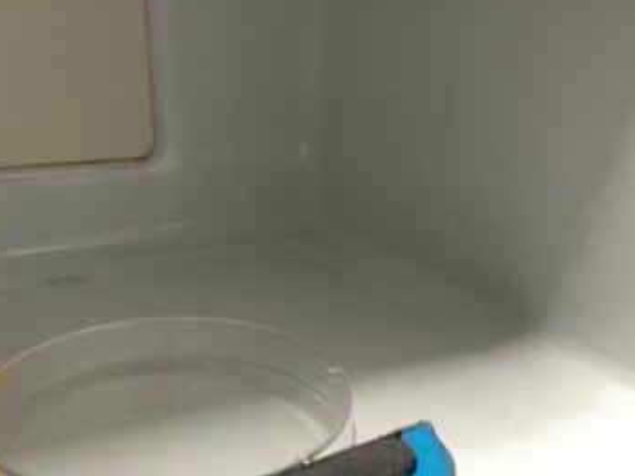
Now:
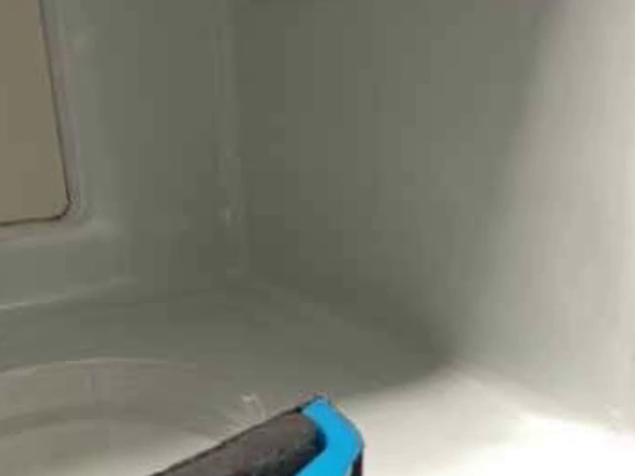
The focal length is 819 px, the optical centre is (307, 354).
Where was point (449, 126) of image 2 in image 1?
[561, 101]
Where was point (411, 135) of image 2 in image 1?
[517, 105]
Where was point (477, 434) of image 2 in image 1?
[568, 404]
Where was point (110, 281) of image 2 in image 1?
[189, 222]
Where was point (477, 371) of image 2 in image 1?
[563, 340]
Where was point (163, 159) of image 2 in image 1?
[248, 103]
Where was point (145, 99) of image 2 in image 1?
[235, 42]
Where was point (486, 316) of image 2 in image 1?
[579, 289]
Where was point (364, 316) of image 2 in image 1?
[445, 275]
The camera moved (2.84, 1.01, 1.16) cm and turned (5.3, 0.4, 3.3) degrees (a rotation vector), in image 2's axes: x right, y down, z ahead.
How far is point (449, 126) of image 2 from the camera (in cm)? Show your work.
Match in image 1: (561, 101)
Lens distortion: small
Without the rotation = (561, 101) rotated by (-5.3, -0.4, -3.3) degrees = (536, 169)
Disparity in x = 536 − 449 = 87 px
Pixels from centre = 536 − 307 = 229 px
Depth = (focal length × move right − pixels from centre × move ahead) / disparity = (819 × 2.84 − 229 × 1.16) / 87 = (2325.96 − 265.64) / 87 = 2060.32 / 87 = 23.7 cm
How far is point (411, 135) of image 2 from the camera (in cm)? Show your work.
Match in image 1: (517, 105)
Lens distortion: small
Without the rotation = (517, 105) rotated by (-5.3, -0.4, -3.3) degrees = (494, 175)
Disparity in x = 494 − 411 = 83 px
Pixels from centre = 494 − 307 = 187 px
Depth = (focal length × move right − pixels from centre × move ahead) / disparity = (819 × 2.84 − 187 × 1.16) / 83 = (2325.96 − 216.92) / 83 = 2109.04 / 83 = 25.4 cm
